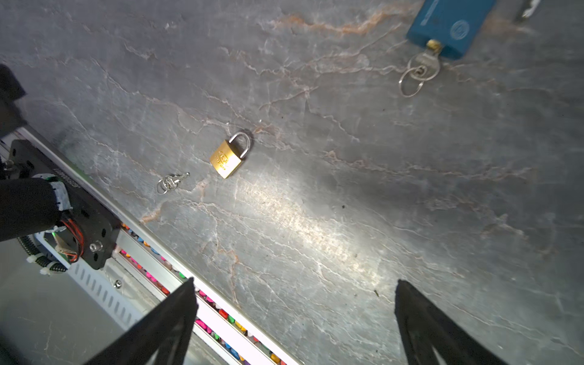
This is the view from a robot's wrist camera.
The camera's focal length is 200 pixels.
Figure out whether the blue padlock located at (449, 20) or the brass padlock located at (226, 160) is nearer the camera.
The blue padlock
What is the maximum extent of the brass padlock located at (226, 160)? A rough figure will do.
4 cm
